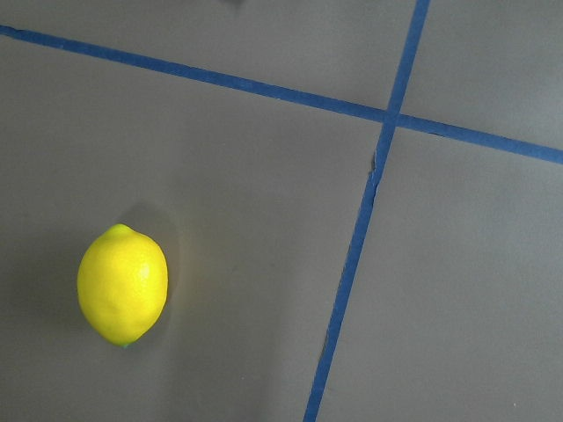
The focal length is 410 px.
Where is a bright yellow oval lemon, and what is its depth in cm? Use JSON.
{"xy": [121, 272], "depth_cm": 29.2}
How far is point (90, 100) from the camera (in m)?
0.350
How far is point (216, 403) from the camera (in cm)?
34.6
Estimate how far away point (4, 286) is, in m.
0.365
